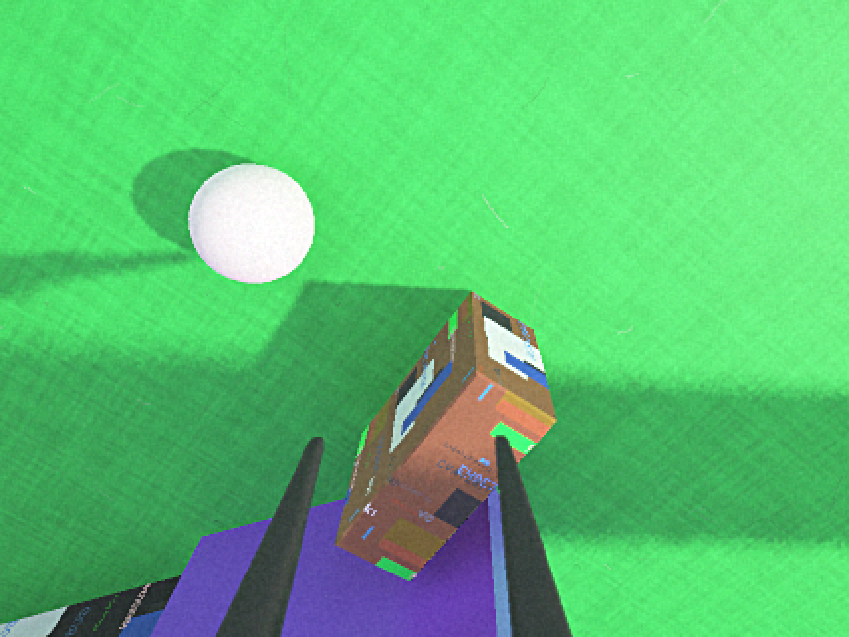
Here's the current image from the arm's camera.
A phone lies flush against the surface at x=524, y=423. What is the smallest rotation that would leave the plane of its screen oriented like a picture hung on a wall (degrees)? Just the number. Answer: 90
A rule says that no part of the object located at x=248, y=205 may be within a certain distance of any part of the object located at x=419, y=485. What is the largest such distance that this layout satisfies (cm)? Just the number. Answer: 6.0
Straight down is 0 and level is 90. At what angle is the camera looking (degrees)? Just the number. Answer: 26
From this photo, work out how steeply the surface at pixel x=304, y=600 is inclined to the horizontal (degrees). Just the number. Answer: 90
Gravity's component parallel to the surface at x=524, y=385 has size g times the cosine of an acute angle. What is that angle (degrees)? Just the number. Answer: 0
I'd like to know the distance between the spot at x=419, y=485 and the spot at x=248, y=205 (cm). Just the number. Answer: 10.2
